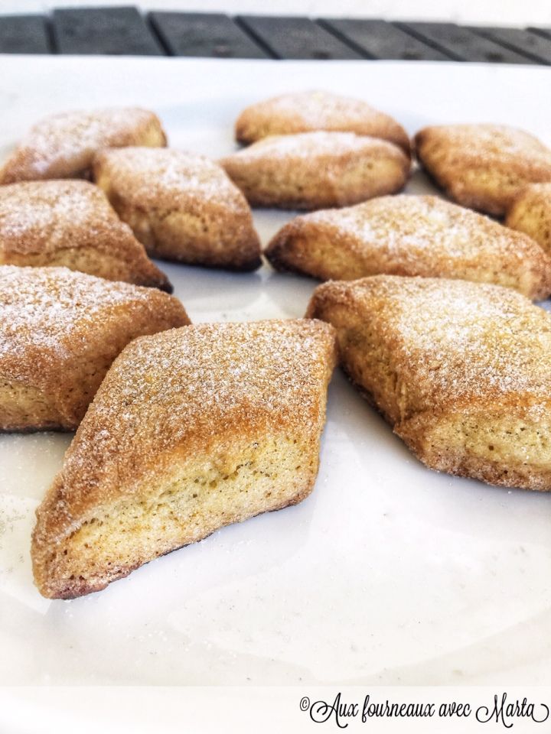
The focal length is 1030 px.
Work out how far the baked pastry at (184, 448) is from the camera's viewpoint. About 172 millimeters
